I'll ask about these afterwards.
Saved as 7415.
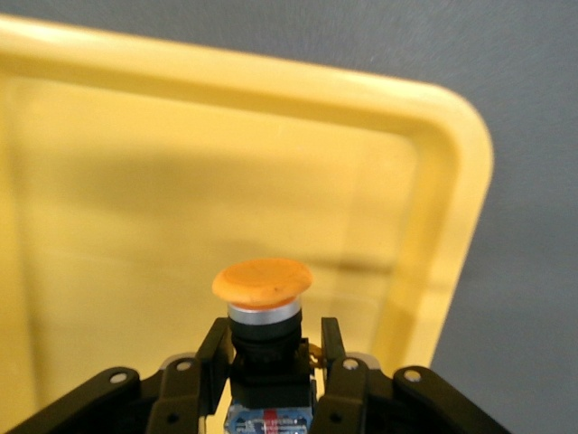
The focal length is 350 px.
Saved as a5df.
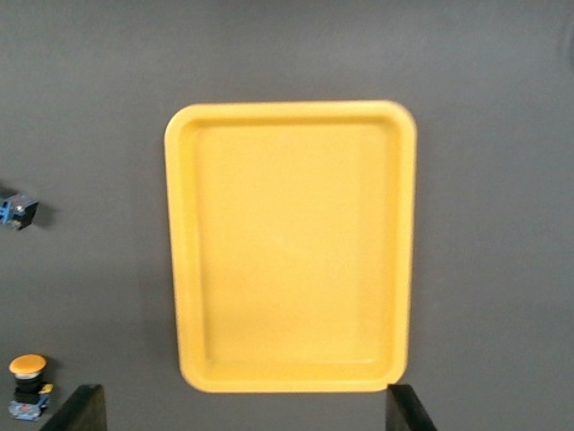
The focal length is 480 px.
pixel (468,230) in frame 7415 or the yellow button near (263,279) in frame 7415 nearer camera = yellow button near (263,279) in frame 7415
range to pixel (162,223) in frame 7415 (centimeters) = 19.9
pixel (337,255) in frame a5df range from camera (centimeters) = 56.1
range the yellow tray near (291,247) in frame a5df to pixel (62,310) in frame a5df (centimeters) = 29.5
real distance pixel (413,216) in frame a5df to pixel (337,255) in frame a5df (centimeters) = 9.8
